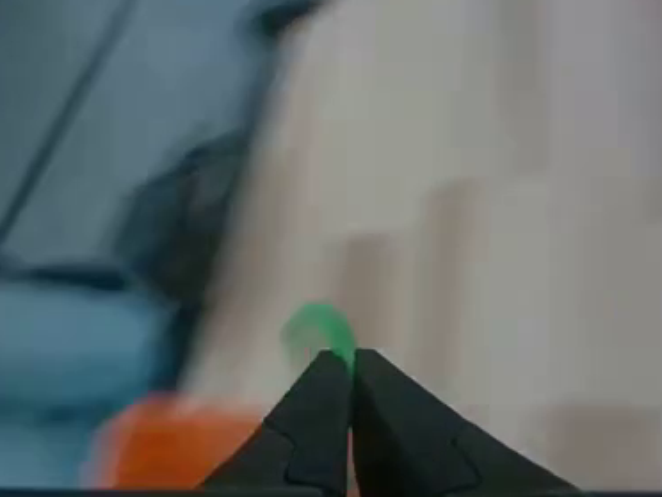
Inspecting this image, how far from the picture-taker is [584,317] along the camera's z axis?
211 mm

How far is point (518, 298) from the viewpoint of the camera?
8.78 inches

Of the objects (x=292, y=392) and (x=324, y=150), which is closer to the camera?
(x=292, y=392)

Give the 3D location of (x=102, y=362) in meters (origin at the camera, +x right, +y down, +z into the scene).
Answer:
(-0.113, 0.056, 0.275)

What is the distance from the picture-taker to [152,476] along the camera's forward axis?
0.172 meters

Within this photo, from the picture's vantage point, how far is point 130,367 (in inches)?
10.47

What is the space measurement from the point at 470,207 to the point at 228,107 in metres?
0.170

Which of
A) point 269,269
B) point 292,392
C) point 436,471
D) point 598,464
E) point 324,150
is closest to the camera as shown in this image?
point 436,471

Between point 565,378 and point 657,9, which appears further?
point 657,9

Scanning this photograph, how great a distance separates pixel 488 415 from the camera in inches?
7.93

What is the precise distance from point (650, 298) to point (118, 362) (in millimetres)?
226

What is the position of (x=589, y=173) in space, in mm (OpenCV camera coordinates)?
(105, -30, 244)

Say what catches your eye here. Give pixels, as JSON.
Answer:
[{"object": "green band", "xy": [321, 330]}]

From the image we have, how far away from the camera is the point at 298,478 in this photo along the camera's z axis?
60 millimetres

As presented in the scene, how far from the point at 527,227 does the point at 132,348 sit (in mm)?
186

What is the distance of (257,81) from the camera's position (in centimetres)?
35.7

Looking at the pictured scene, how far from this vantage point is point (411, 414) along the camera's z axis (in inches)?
3.08

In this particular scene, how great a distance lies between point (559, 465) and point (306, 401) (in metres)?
0.138
